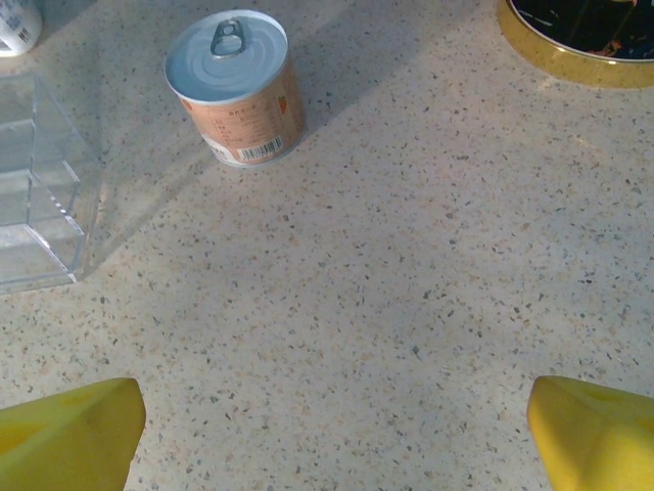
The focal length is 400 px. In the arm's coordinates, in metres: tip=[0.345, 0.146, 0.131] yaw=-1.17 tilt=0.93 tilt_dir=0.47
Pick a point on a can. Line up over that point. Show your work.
Can: pixel (230, 72)
Where the gripper would land: (357, 426)
Error right in the image ≈ -0.064 m
Error up in the image ≈ 0.183 m
Image right, in the arm's axes = (cos(yaw), sin(yaw)) = (cos(-1.17), sin(-1.17)) = (0.390, -0.921)
Image up, in the arm's axes = (-sin(yaw), cos(yaw)) = (0.921, 0.390)
Move = error right × image right + error up × image up = -0.064 × (0.390, -0.921) + 0.183 × (0.921, 0.390) = (0.144, 0.130) m
New position = tip + move = (0.345, 0.146) + (0.144, 0.130) = (0.489, 0.276) m
Distance to move = √(0.144² + 0.130²) = 0.194 m
Lined up before the move (within 0.02 m)? 0.194 ≥ 0.02, so no
